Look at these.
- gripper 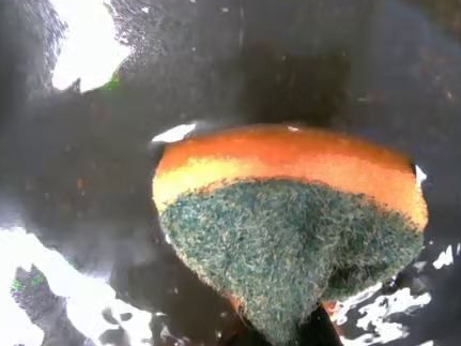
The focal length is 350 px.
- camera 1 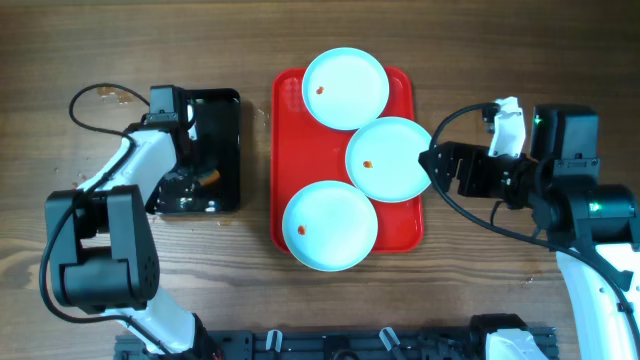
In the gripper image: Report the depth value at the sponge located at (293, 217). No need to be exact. 73 millimeters.
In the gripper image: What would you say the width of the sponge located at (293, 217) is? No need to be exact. 49 millimeters.
